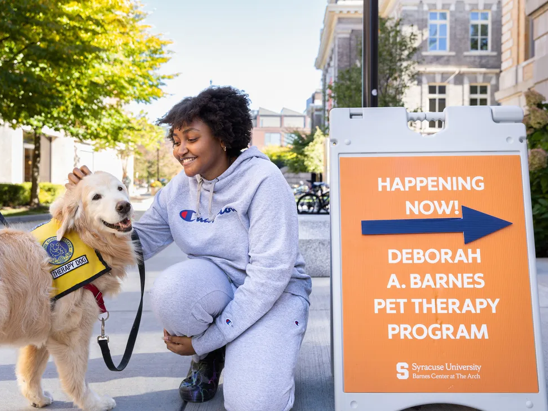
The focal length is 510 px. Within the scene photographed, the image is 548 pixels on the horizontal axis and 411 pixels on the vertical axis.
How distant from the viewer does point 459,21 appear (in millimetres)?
31703

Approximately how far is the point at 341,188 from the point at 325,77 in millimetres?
57541

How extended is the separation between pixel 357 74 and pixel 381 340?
22114mm

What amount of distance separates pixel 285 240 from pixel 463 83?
32.7m

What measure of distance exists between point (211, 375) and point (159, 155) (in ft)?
204

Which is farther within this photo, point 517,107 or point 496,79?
point 496,79

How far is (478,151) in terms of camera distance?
2368 millimetres

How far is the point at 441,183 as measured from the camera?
2.35 meters

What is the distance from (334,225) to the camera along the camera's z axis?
7.76ft

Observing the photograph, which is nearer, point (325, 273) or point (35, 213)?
point (325, 273)

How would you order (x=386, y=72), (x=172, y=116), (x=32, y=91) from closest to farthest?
(x=172, y=116) < (x=32, y=91) < (x=386, y=72)

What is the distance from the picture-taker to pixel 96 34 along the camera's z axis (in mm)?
13636

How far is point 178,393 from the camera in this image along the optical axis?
8.96 ft

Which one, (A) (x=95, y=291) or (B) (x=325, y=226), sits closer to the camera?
(A) (x=95, y=291)

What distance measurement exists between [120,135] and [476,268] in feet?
61.0

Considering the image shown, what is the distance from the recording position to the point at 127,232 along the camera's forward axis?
2.49 meters

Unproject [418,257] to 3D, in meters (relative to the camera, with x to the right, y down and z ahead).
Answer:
(0.67, 0.24, 2.32)

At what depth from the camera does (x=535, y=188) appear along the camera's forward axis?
7.32 meters

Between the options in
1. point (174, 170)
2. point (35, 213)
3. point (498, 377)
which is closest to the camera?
point (498, 377)

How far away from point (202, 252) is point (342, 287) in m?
0.82

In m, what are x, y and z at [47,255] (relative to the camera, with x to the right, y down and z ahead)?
(-1.03, 0.23, 2.33)

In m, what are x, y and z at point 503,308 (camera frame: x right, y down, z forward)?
(1.03, 0.46, 2.24)

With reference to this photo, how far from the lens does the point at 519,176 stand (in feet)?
7.70
